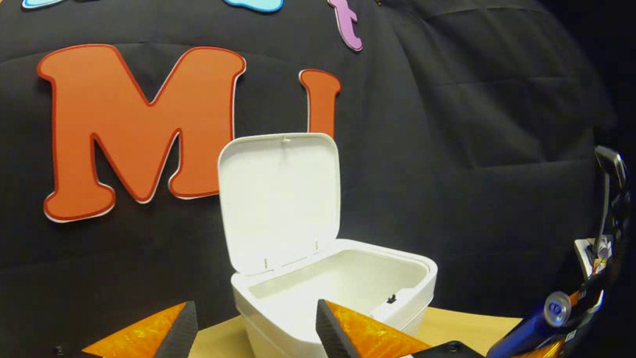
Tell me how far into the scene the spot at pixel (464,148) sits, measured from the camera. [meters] Somewhere near 0.774 meters.
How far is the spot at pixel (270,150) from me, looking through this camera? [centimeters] Maybe 32.2 centimeters.
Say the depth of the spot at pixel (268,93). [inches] I'd estimate 20.7 inches.
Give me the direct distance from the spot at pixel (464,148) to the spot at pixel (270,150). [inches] About 29.4 inches.
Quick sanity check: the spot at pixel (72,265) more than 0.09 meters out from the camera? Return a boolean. True
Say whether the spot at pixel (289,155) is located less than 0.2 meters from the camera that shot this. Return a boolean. False
